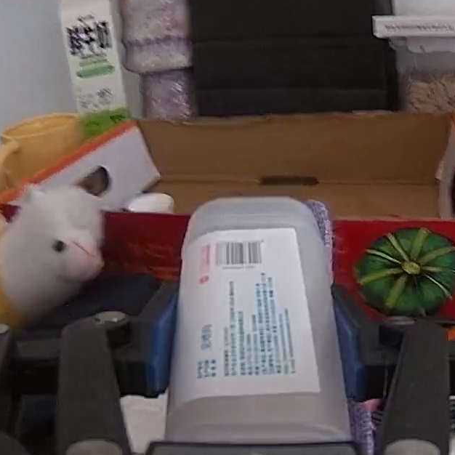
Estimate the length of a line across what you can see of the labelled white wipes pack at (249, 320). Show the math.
Real size ≈ 3.3 cm
Endpoints: (176, 320), (334, 320)
Size in the image = 334 − 176 = 158 px
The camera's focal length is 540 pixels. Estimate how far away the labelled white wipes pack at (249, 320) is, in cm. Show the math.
Distance from the camera = focal length × real size ÷ size in the image = 540 × 3.3 ÷ 158 = 11.3 cm
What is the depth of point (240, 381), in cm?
9.3
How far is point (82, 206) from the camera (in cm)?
29.5
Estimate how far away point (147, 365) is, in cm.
8.9
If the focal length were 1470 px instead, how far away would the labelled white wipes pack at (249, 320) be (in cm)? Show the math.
Distance from the camera = focal length × real size ÷ size in the image = 1470 × 3.3 ÷ 158 = 30.7 cm
